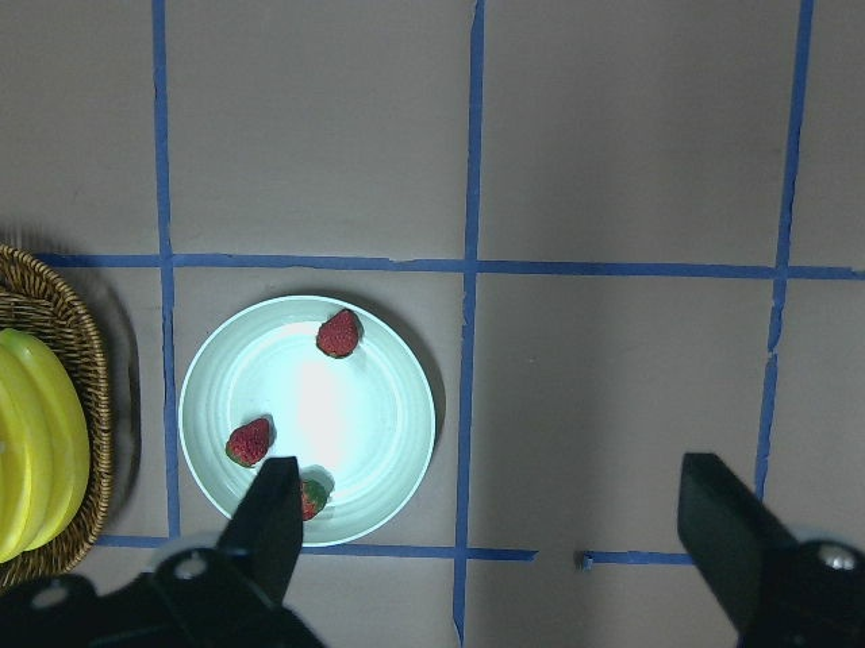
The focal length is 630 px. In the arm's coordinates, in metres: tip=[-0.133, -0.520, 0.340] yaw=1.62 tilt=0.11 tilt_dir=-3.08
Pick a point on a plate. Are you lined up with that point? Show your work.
Plate: pixel (356, 415)
Where the gripper would land: (469, 327)
Error right in the image ≈ -0.090 m
Error up in the image ≈ -0.068 m
Image right, in the arm's axes = (cos(yaw), sin(yaw)) = (cos(1.62), sin(1.62)) = (-0.049, 0.999)
Image up, in the arm's axes = (-sin(yaw), cos(yaw)) = (-0.999, -0.049)
Move = error right · image right + error up · image up = -0.090 · (-0.049, 0.999) + (-0.068) · (-0.999, -0.049) = (0.072, -0.087) m
New position = tip + move = (-0.133, -0.520) + (0.072, -0.087) = (-0.061, -0.607) m
Distance to move = √(0.072² + (-0.087)²) = 0.113 m
Lined up (within 0.02 m)? 0.113 ≥ 0.02, so no
